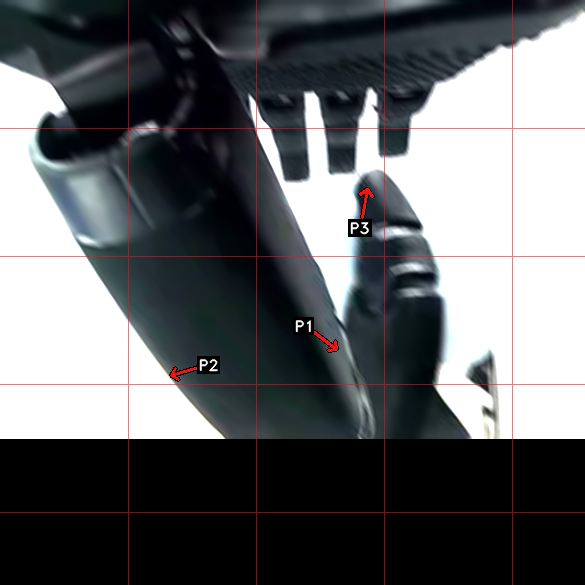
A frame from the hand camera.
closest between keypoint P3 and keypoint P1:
keypoint P1
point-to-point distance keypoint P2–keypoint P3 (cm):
14.0
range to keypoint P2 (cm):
7.9
